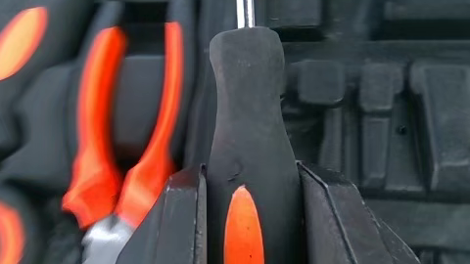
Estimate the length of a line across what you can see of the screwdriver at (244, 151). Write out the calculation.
Real size ≈ 1.8 cm
Endpoints: (211, 151), (293, 151)
Size in the image = 293 - 211 = 82 px
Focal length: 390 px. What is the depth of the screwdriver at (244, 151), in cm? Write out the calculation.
Depth = focal length * real size / size in the image = 390 * 1.8 / 82 = 8.6 cm
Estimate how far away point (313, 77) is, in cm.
14.5
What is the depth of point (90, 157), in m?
0.140
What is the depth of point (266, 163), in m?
0.083
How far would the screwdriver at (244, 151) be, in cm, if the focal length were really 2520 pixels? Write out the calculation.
Depth = focal length * real size / size in the image = 2520 * 1.8 / 82 = 55.3 cm
